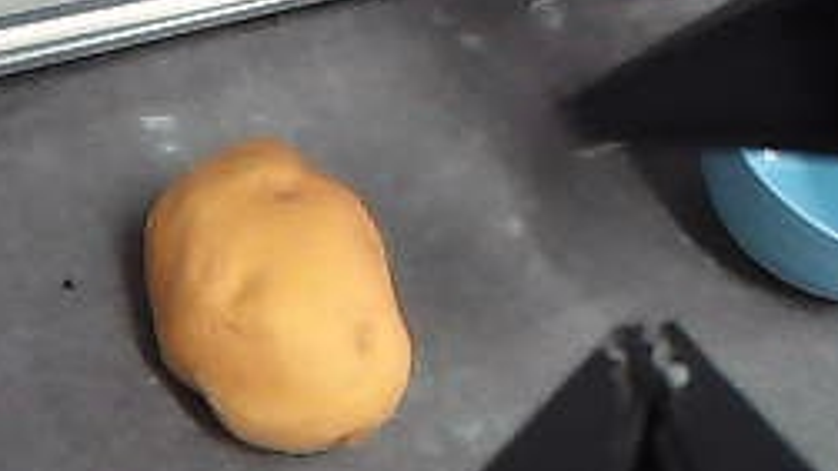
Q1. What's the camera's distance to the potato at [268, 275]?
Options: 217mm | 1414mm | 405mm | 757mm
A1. 405mm

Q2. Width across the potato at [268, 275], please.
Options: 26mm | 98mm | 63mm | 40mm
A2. 63mm

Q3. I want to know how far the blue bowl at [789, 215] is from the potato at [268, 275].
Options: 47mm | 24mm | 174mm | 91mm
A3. 174mm

